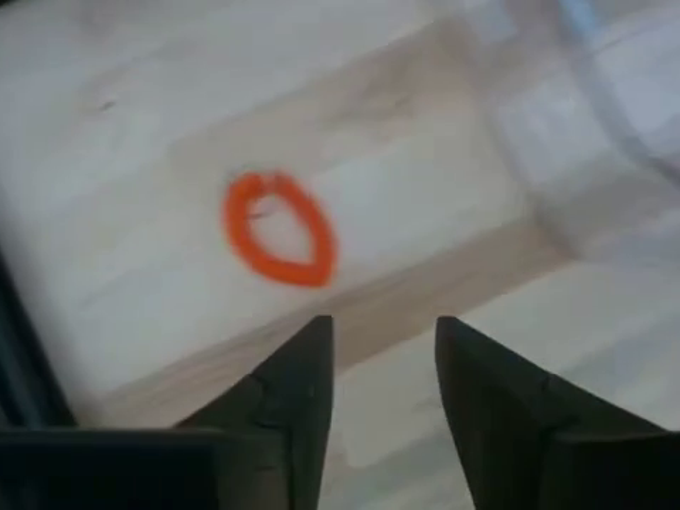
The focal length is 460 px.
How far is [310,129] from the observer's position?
22.5 centimetres

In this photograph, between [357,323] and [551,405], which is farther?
[357,323]

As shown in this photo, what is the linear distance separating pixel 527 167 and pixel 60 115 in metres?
0.23

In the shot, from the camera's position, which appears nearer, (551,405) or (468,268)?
(551,405)

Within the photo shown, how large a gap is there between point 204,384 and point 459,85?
0.19m

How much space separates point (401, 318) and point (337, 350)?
0.112 ft

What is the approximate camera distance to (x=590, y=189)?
22.2cm

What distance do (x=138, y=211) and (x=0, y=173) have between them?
70 millimetres

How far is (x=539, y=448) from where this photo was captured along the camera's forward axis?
0.06 m

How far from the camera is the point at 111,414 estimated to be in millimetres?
217

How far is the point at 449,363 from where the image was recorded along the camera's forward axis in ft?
0.31

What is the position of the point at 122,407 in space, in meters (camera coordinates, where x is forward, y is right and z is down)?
(0.217, -0.103, 0.073)

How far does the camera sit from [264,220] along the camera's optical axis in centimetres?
22.2

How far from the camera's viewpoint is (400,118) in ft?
0.74

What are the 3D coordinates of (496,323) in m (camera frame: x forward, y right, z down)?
(0.219, 0.075, 0.033)

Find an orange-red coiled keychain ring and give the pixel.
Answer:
[278, 231]

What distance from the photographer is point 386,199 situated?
0.731 feet

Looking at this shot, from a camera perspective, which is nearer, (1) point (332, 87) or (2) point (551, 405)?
(2) point (551, 405)
